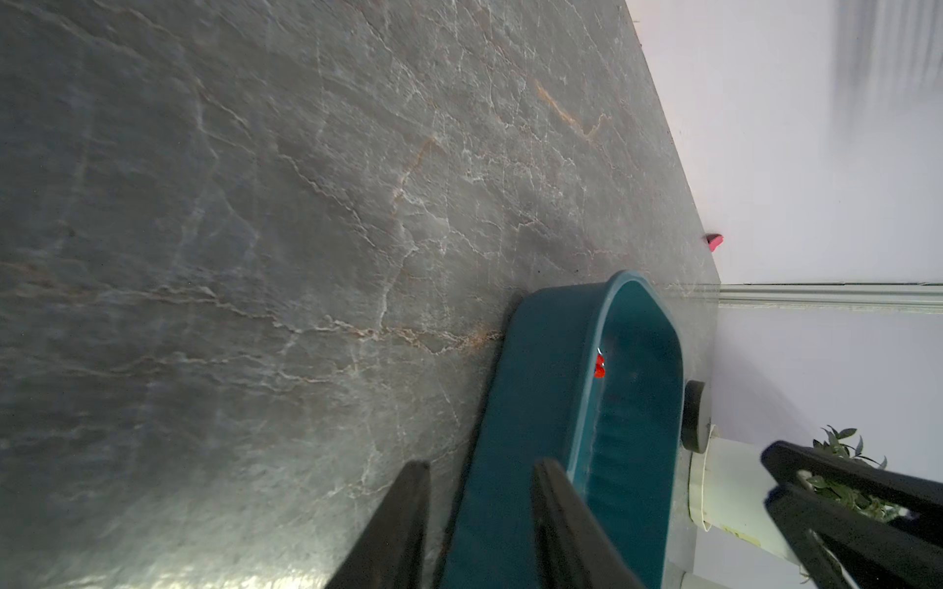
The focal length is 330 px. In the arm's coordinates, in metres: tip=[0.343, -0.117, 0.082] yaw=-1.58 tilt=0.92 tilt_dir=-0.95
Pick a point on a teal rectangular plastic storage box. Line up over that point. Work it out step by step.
Teal rectangular plastic storage box: pixel (604, 424)
Spot straight below the gripper: (360, 419)
Gap right in the picture ≈ 0.211 m
Gap up in the picture ≈ -0.053 m
Picture right, in the arm's axes = (cos(yaw), sin(yaw)) = (cos(-1.58), sin(-1.58)) = (-0.009, -1.000)
Picture up, in the arm's axes = (-sin(yaw), cos(yaw)) = (1.000, -0.009)
Move = gap right * picture right + gap up * picture up = 0.211 * (-0.009, -1.000) + (-0.053) * (1.000, -0.009) = (-0.055, -0.211) m
New position = tip + move = (0.343, -0.117) + (-0.055, -0.211) = (0.288, -0.328) m
Length of the move = sqrt((-0.055)^2 + (-0.211)^2) = 0.218 m
Already lined up (within 0.02 m)? 0.218 >= 0.02, so no
